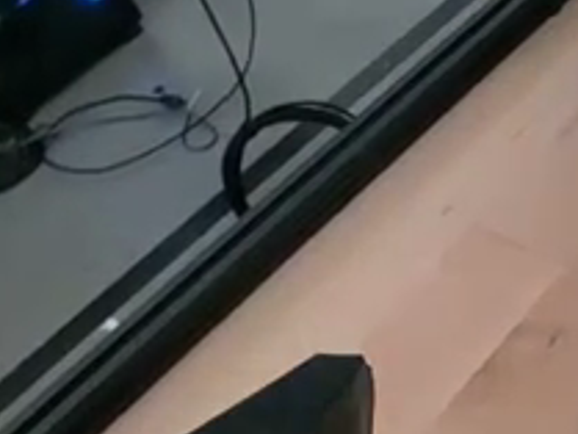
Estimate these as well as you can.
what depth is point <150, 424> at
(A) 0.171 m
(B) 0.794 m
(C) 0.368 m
C
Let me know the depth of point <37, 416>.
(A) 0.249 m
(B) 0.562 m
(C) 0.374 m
C
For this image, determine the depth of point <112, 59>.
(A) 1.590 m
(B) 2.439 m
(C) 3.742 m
B
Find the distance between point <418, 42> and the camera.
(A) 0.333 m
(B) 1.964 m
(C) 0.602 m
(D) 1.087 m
B
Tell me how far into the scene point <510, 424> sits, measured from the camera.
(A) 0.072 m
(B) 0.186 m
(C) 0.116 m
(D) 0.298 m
D
